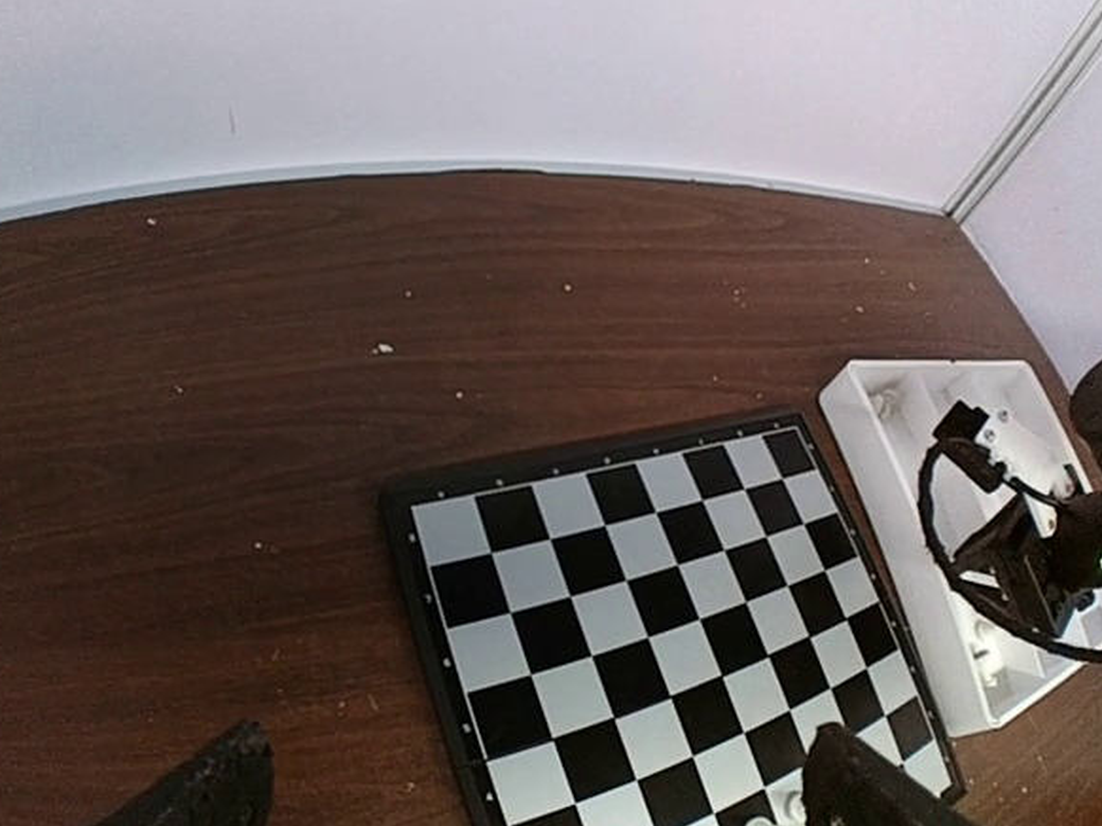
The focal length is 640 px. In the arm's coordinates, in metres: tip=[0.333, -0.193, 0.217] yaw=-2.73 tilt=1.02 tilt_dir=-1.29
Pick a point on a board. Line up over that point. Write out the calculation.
Board: at (650, 609)
Going straight down, the gripper lands at: (440, 790)
Gap right in the image ~ 0.099 m
Gap up in the image ~ 0.093 m
Image right, in the arm's axes = (cos(yaw), sin(yaw)) = (cos(-2.73), sin(-2.73)) = (-0.916, -0.400)
Image up, in the arm's axes = (-sin(yaw), cos(yaw)) = (0.400, -0.916)
Move = gap right * image right + gap up * image up = 0.099 * (-0.916, -0.400) + 0.093 * (0.400, -0.916) = (-0.053, -0.125) m
Target = tip + move = (0.333, -0.193) + (-0.053, -0.125) = (0.280, -0.318) m
Length of the move = sqrt((-0.053)**2 + (-0.125)**2) = 0.136 m
Already lined up (within 0.02 m)? 0.136 >= 0.02, so no
